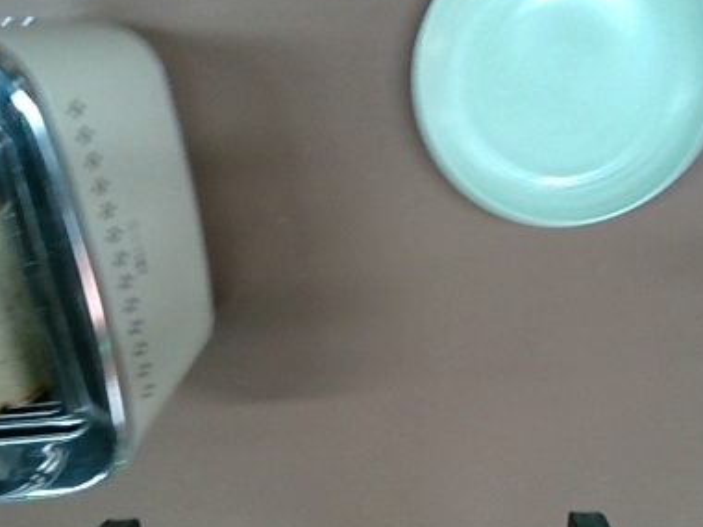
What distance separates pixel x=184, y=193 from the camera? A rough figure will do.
481 mm
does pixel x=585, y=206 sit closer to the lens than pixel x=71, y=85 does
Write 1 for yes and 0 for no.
0
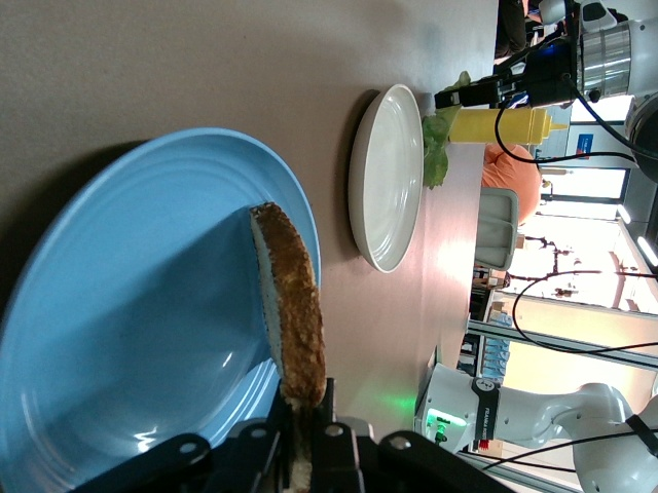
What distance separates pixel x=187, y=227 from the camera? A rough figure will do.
197 mm
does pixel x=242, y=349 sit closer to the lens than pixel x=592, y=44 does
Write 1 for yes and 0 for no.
1
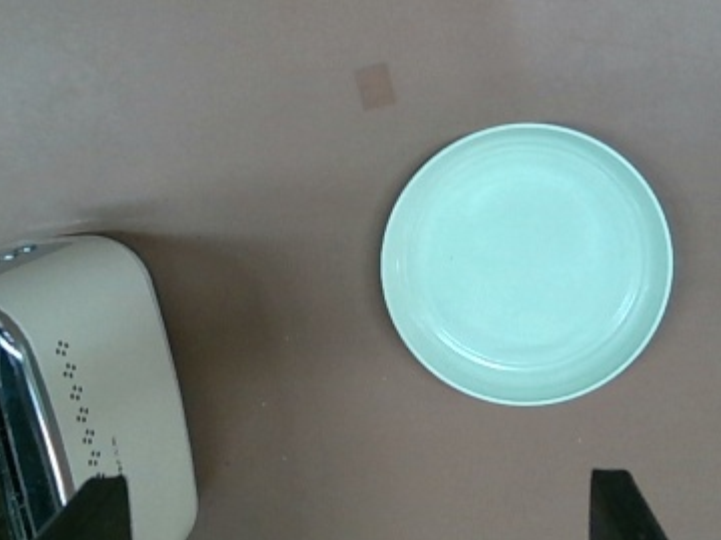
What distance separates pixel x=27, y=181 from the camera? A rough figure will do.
579 mm
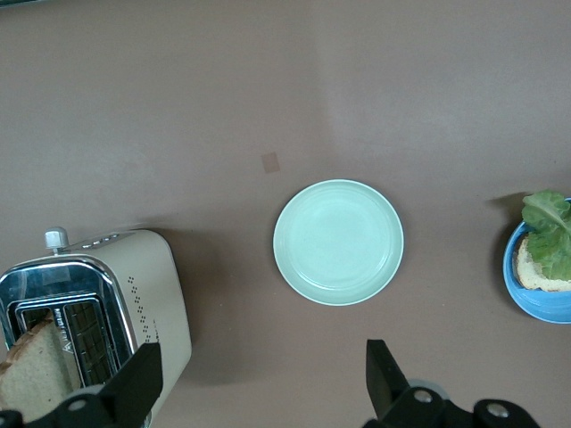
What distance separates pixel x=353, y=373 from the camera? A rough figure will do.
590 mm
